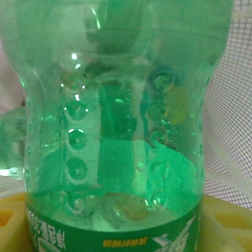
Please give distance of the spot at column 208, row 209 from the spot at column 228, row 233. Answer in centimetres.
1.4 centimetres
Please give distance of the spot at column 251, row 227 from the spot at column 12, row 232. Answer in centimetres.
7.3 centimetres
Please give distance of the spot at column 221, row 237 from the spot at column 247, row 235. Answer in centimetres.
0.8 centimetres
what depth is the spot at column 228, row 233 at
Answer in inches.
2.4 inches
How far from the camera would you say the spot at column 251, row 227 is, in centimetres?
6.8 centimetres
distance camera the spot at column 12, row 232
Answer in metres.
0.058 metres
